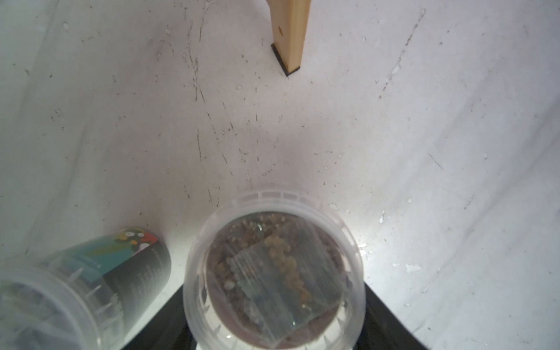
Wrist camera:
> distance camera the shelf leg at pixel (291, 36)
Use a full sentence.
The distance between the lens and the shelf leg at pixel (291, 36) is 8.8 centimeters.
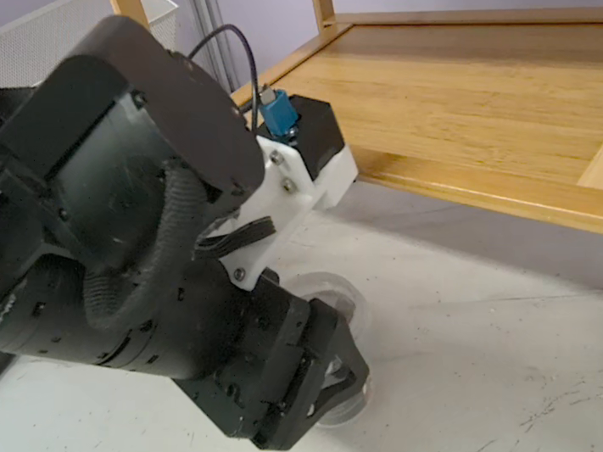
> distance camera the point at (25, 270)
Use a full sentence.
The distance between the lens and the point at (25, 270) is 18.0 centimeters.
